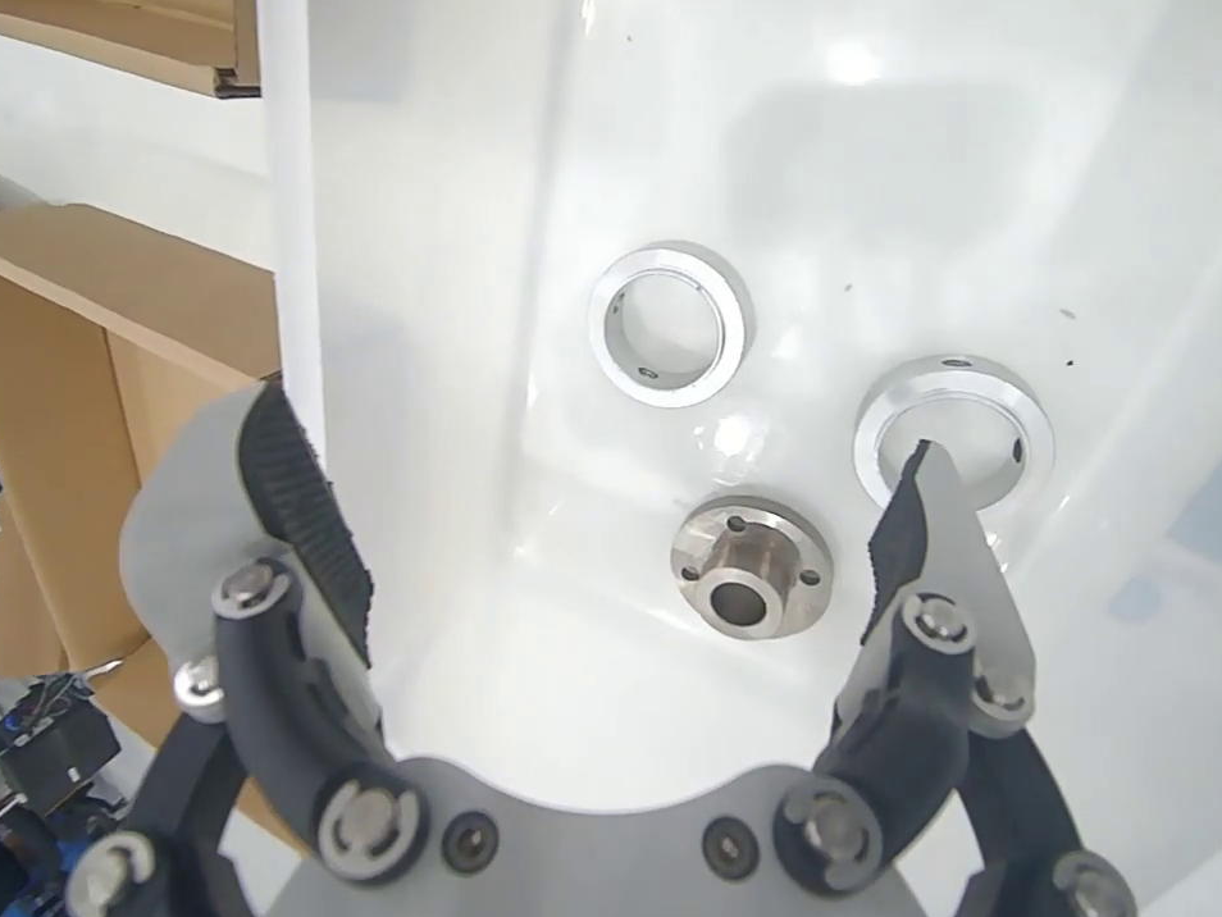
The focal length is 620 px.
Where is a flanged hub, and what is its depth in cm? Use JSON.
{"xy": [747, 578], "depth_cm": 19.2}
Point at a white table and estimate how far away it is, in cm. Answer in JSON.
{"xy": [952, 51], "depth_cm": 14.0}
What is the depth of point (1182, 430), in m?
0.15
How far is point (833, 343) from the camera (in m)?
0.18
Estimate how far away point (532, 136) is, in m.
0.19
